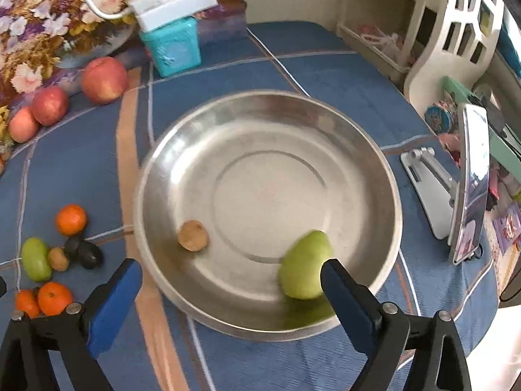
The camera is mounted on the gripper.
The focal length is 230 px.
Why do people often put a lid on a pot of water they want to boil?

To make it boil faster

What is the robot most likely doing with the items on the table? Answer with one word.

sorting

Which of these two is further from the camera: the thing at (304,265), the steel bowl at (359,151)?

steel bowl

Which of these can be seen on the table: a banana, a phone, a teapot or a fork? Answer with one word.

phone

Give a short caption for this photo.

Robot grippers around a metal bowl

